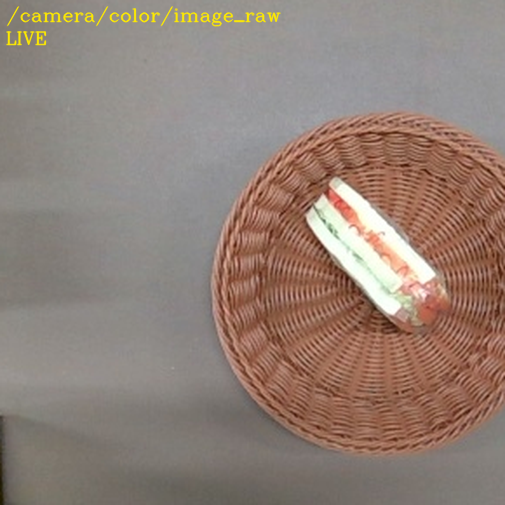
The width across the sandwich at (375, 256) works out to 5.0 cm.
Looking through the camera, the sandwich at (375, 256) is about 52.6 cm away.
